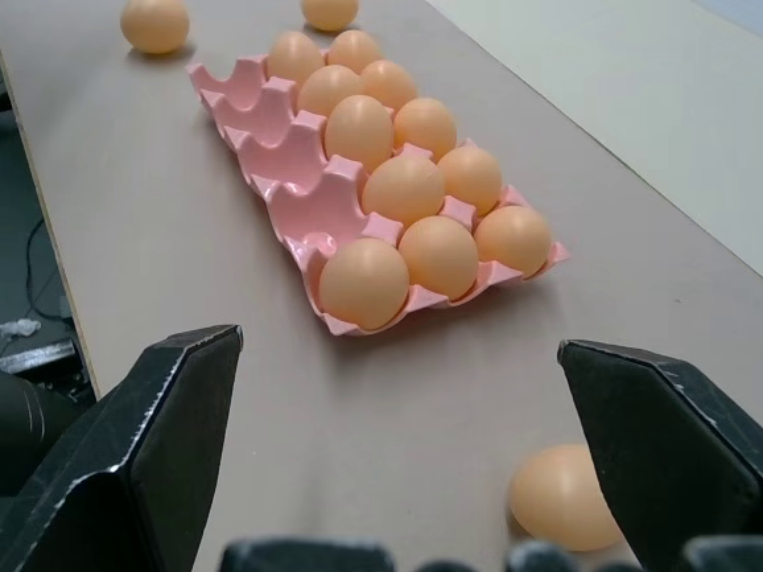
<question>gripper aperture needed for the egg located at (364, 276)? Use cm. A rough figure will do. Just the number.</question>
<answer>4</answer>
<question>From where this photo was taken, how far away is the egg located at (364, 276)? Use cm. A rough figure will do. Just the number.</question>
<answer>22</answer>
